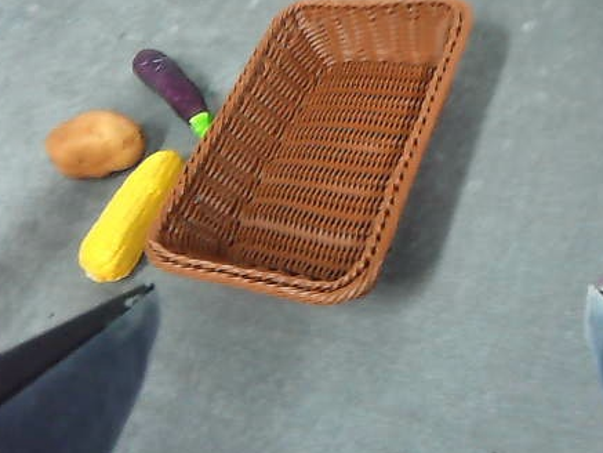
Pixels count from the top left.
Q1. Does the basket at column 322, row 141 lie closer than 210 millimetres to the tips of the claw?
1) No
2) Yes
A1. 1

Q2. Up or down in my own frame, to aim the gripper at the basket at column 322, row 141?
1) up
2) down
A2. 2

